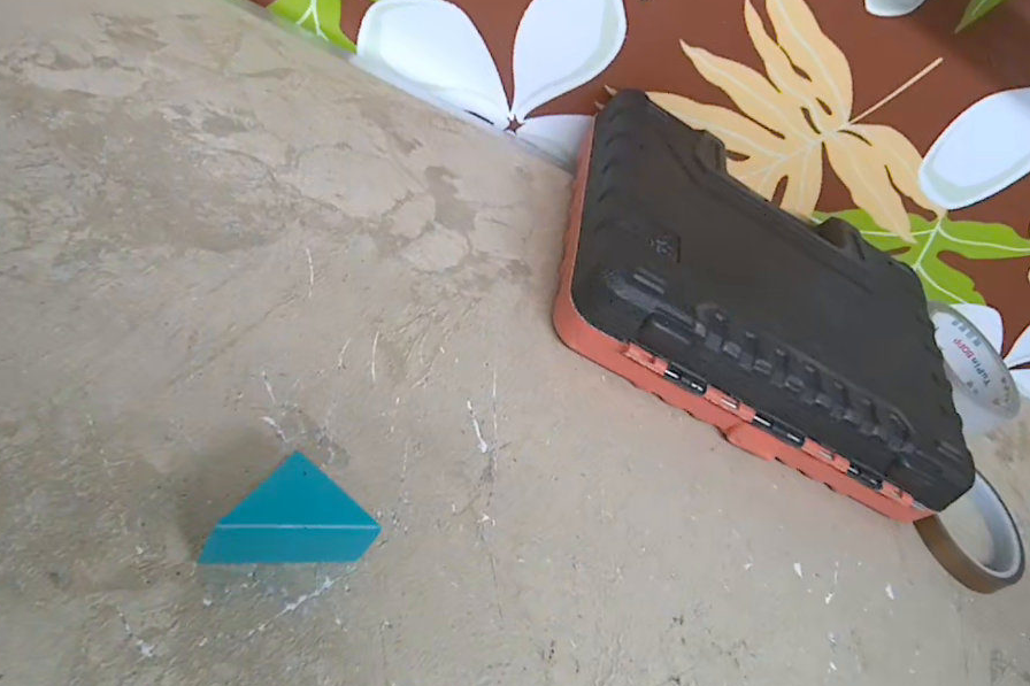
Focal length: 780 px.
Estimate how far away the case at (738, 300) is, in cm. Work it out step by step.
Actual span ≈ 27.0 cm
Endpoints: (572, 199), (964, 439)
Span in the image = √((964 - 572)² + (439 - 199)²) = 460 px
Distance = focal length × actual span / span in the image = 780 × 27.0 / 460 = 45.8 cm
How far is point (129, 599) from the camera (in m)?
0.26
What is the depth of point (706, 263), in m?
0.43
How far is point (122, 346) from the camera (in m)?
0.30
